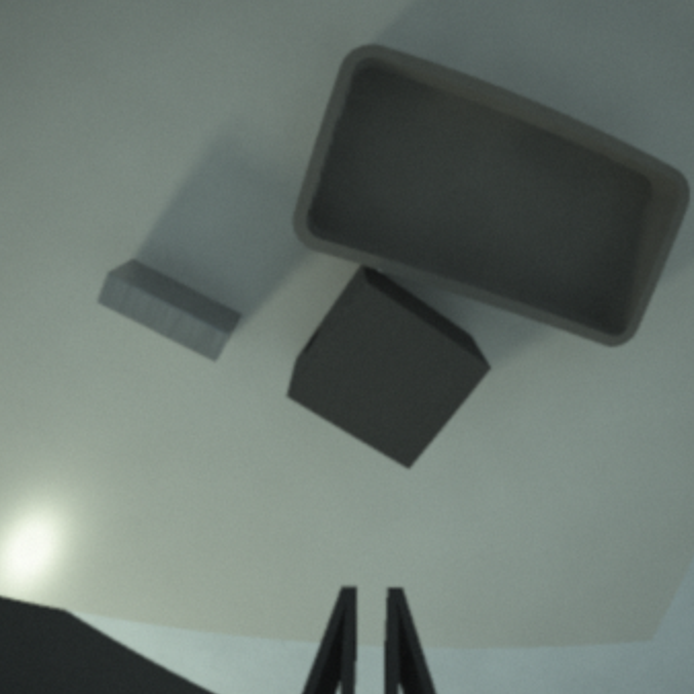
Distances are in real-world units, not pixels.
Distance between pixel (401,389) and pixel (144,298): 12.2 cm
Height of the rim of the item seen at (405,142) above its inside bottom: 2.9 cm
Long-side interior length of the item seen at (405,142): 15.6 cm
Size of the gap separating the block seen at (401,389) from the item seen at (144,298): 3.5 cm
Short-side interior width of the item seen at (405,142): 8.0 cm
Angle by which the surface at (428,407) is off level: 0°
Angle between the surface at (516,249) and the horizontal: 0°
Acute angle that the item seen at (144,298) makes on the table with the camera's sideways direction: 29°
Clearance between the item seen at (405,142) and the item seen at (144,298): 5.3 cm
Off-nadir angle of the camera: 19°
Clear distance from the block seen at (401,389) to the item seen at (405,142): 0.4 cm
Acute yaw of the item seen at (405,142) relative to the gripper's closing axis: 16°
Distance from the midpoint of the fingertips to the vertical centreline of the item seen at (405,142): 8.8 cm
